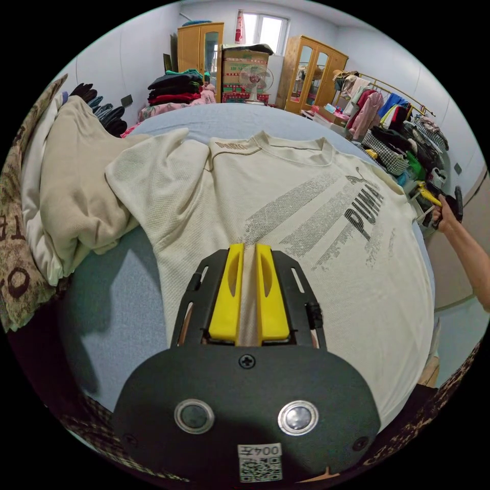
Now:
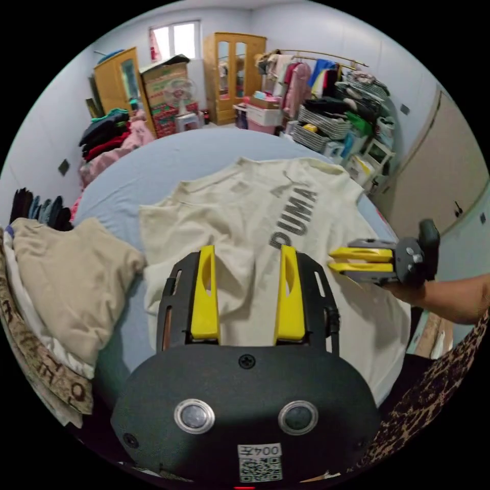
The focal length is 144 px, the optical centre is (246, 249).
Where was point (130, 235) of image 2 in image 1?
hidden
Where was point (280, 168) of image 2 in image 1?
[354, 164]
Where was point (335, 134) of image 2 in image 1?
[392, 167]
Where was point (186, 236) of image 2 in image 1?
[259, 173]
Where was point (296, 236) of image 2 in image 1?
[367, 221]
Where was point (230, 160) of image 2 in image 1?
[309, 139]
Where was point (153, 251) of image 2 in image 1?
[218, 171]
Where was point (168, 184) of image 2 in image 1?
[245, 133]
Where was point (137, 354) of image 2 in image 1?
[135, 282]
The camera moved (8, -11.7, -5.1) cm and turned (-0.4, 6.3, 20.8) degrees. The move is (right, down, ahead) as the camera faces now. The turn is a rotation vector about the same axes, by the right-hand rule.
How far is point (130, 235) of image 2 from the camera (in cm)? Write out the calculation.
Same point in image 1: hidden, so can't triangulate
Depth ≈ 31.5 cm
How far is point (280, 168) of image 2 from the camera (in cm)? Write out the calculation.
Same point in image 1: (354, 164)
Lens distortion: too large to triangulate
Depth ≈ 42.3 cm
